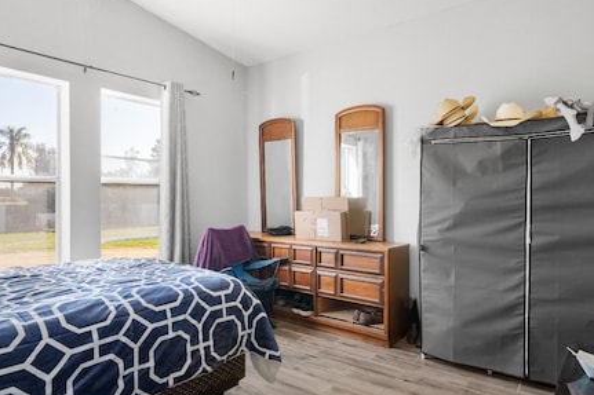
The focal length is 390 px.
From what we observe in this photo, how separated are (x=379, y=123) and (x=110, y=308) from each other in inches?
111

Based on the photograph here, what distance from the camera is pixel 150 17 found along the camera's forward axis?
3.70 m

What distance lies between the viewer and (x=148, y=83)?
367 centimetres

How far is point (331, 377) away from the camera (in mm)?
2706

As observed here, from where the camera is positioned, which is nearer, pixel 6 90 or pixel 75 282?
pixel 75 282

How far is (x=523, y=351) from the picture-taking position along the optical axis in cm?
271

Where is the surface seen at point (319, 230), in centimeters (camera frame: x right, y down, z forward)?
(20, 32, 377)

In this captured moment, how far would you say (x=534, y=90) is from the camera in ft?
9.99

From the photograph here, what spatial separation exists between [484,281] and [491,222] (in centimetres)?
41

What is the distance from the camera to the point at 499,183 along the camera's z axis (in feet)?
9.02

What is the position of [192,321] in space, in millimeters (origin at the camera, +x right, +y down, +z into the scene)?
(-524, 614, 1896)

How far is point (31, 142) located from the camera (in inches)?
118

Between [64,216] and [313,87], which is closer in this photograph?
[64,216]

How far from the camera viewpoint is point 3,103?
9.38 ft

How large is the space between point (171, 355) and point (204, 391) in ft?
1.17

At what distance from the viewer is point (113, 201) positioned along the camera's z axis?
356 cm

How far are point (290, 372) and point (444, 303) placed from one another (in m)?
1.23

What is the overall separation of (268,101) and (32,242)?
9.12 feet

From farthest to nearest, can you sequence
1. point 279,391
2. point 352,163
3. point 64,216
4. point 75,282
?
point 352,163 → point 64,216 → point 279,391 → point 75,282

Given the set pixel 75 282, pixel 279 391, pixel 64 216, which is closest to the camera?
pixel 75 282

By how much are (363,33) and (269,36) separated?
0.93 m

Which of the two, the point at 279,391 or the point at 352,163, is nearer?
the point at 279,391

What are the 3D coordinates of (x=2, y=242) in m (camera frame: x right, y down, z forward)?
(-2.31, 0.36, 2.86)
